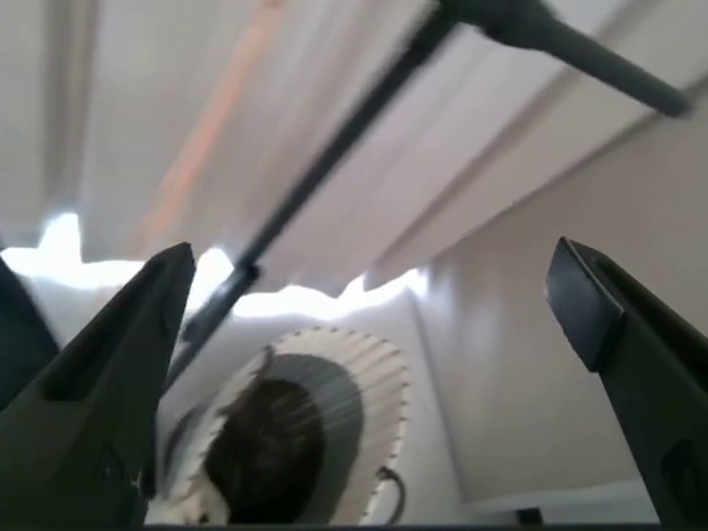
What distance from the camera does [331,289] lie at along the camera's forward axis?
1503mm

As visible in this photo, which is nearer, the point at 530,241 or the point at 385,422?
the point at 385,422

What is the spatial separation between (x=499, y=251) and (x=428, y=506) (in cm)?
78.7

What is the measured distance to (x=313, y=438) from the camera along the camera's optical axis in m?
1.159

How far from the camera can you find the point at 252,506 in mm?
1104

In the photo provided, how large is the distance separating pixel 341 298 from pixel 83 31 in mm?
1065

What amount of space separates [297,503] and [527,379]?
701 mm

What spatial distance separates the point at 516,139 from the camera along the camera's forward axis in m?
1.040

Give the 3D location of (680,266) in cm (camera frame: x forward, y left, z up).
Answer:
(106.0, -71.9, -0.2)

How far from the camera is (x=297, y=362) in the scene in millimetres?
1029

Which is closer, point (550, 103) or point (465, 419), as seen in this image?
point (550, 103)

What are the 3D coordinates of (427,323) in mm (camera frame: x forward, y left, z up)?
(1671, -255, -204)

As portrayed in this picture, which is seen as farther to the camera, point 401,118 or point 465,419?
point 465,419

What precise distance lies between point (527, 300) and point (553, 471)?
45.3 cm

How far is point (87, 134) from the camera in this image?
80.7 centimetres

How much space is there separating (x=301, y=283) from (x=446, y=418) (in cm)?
65.2

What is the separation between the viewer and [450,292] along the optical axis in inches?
62.84

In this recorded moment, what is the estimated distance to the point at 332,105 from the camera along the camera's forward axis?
0.851 meters

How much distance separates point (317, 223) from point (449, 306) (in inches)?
25.46

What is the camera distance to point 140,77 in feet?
2.396

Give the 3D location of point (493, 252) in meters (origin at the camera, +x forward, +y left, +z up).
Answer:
(1.472, -0.427, 0.038)
